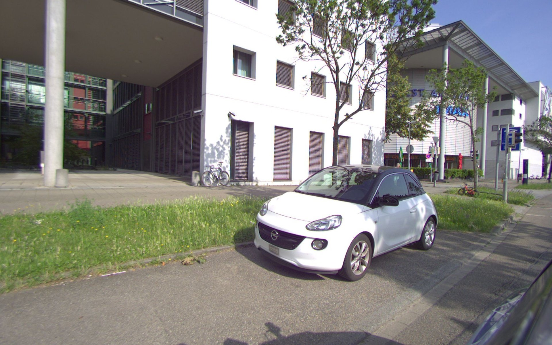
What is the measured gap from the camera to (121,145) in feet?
114

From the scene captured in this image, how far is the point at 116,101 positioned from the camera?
37.9 metres

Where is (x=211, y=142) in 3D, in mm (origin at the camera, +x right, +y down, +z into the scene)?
(-2809, -1194, 13136)

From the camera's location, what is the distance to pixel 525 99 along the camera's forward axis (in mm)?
59371

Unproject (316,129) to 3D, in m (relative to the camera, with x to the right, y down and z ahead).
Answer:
(2.68, -2.32, 17.40)

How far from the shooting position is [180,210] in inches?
236

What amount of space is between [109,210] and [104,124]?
4088 centimetres

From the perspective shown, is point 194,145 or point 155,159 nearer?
point 194,145

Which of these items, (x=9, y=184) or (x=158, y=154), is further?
(x=158, y=154)

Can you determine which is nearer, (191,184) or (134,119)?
(191,184)

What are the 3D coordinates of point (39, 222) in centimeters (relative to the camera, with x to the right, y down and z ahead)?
(-393, 87, 482)

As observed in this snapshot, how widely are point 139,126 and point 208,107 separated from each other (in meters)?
18.5

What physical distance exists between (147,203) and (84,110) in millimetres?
40584

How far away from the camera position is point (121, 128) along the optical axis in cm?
3473

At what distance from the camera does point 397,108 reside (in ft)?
88.0

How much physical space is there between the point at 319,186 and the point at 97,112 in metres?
43.8

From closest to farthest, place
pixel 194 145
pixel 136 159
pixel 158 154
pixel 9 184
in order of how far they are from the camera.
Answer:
pixel 9 184, pixel 194 145, pixel 158 154, pixel 136 159

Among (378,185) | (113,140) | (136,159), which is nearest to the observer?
(378,185)

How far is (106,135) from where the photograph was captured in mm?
39910

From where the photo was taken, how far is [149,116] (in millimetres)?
25553

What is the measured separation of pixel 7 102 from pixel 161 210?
41284 mm

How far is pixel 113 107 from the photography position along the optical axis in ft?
128

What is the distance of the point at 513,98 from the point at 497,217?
63589 mm
